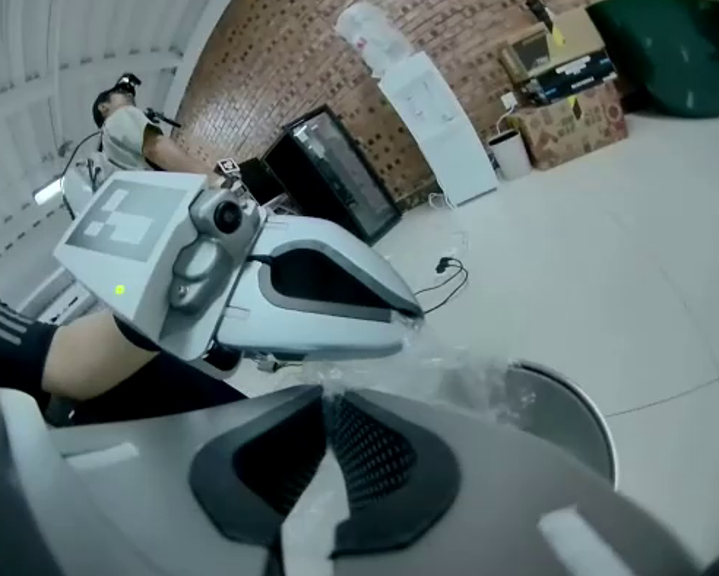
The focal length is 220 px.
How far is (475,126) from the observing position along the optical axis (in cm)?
121.7

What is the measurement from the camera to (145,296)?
0.212 ft

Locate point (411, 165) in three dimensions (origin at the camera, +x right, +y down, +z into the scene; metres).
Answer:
(0.413, -0.925, 1.544)

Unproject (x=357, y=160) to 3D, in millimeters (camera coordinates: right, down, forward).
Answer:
(0, -957, 1506)

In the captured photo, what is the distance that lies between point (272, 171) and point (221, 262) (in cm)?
179.3

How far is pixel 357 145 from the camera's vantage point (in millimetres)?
1464

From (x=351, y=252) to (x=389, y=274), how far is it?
0.025 metres

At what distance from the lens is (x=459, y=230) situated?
1.056 m

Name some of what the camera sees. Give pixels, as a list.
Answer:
- film (463,380)

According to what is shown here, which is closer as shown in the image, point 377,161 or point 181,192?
point 181,192

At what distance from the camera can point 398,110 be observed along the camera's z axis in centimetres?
98.6

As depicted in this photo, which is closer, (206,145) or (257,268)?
(257,268)

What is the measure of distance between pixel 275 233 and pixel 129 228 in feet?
0.263

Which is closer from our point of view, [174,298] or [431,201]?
[174,298]

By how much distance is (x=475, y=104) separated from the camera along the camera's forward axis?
1117 mm

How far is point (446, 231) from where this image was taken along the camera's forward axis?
1.126 metres

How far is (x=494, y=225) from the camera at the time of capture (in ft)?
2.935

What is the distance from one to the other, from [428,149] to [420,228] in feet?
1.558
